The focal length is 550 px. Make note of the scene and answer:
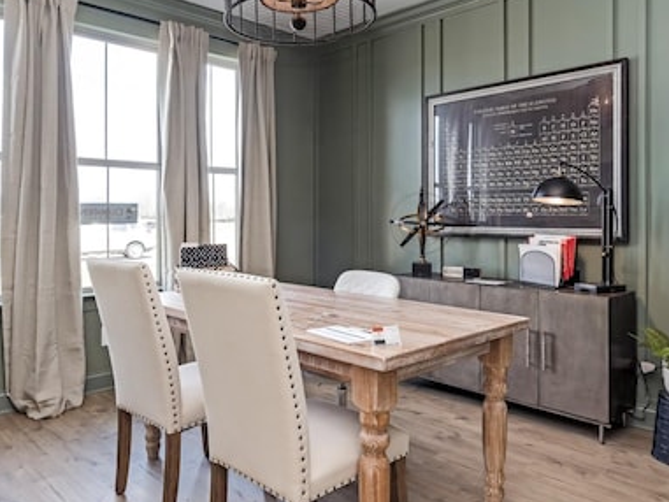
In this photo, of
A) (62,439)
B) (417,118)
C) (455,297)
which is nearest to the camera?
(62,439)

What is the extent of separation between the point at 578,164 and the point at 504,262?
2.59 feet

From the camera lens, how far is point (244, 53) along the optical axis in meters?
4.37

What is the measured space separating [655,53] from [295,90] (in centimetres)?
276

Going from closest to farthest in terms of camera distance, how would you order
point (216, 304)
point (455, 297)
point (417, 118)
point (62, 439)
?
point (216, 304)
point (62, 439)
point (455, 297)
point (417, 118)

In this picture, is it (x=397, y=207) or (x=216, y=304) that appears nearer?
(x=216, y=304)

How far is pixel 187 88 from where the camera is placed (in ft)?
13.0

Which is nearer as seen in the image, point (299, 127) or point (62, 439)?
point (62, 439)

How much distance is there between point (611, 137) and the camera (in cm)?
332

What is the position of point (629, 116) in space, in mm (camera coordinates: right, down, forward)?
(1692, -781, 3286)

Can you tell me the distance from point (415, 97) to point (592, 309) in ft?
6.91

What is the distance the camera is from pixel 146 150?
3946mm

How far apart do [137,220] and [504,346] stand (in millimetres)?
2802

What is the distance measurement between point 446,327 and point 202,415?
1.03 metres

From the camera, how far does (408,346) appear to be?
5.78ft

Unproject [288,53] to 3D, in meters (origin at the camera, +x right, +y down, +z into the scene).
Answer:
(-0.42, -1.76, 4.81)

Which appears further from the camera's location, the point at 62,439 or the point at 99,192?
the point at 99,192

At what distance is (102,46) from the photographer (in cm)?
370

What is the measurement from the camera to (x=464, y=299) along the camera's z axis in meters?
3.50

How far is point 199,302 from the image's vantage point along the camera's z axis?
1707 mm

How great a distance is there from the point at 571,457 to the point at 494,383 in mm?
1080

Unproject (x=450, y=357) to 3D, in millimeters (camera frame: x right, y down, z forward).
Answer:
(395, 366, 1941)

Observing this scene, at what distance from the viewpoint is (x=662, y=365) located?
3.01 meters
